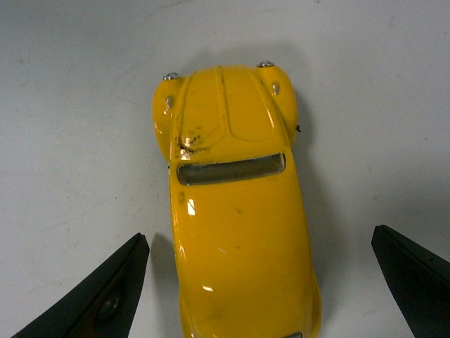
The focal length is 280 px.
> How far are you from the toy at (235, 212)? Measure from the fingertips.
approx. 2.3 cm
